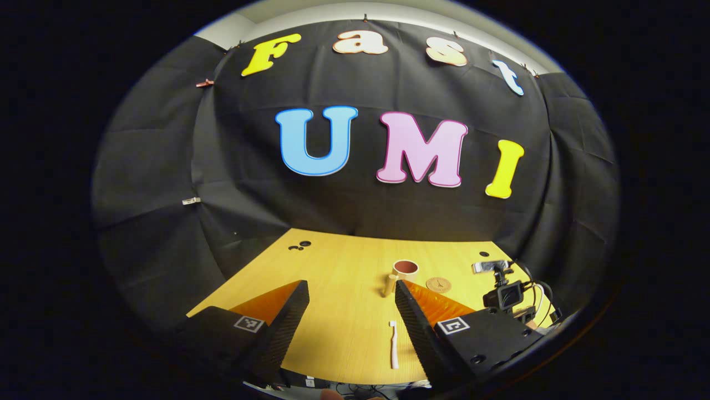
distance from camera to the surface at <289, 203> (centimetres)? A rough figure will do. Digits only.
79
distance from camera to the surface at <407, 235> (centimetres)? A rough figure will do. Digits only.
80
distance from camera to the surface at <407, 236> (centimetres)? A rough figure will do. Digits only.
80
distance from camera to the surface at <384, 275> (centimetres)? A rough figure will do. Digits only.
55
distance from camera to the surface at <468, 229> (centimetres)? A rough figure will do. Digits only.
74
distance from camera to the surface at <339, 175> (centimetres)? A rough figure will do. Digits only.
71
